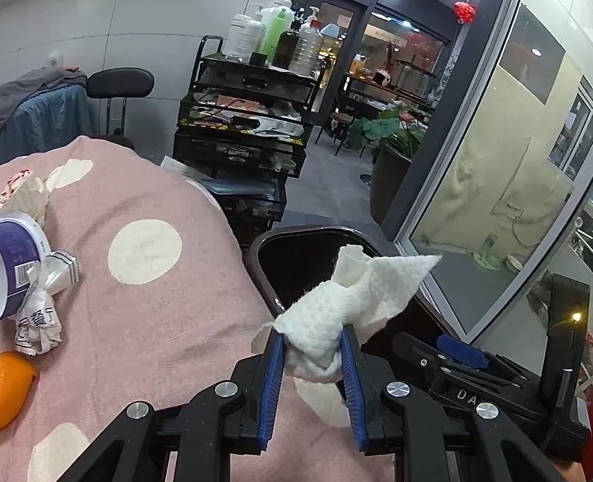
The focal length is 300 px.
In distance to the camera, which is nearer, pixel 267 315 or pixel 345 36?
pixel 267 315

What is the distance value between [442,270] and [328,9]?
12.728 ft

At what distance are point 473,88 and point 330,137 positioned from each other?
2.781 meters

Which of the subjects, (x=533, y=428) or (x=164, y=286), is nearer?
(x=533, y=428)

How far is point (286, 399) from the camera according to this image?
0.155m

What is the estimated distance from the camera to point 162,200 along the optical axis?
0.910 feet

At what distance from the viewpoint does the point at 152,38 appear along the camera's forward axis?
92.0cm

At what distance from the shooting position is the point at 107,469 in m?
0.044

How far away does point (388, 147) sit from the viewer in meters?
1.912

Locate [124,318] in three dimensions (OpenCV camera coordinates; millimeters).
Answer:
(-124, 53, 180)

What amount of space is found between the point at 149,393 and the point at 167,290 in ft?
0.279

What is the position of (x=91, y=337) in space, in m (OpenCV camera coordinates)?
(-0.153, 0.068, 0.171)

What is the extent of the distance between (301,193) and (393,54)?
3108mm

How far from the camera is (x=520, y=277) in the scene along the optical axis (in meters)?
0.871

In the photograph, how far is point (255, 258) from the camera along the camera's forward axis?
34.5cm

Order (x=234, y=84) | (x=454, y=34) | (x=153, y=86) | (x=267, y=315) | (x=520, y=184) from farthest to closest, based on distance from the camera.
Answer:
(x=454, y=34)
(x=520, y=184)
(x=153, y=86)
(x=234, y=84)
(x=267, y=315)

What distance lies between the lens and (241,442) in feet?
0.206

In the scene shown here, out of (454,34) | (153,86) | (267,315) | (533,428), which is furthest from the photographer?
(454,34)

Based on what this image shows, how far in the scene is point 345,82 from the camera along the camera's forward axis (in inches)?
148.02

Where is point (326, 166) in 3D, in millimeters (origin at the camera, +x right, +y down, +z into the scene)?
(297, -754, 2910)

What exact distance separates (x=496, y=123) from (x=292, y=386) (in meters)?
1.760

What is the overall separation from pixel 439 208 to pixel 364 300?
168.3 centimetres

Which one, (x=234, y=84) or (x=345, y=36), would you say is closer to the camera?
(x=234, y=84)
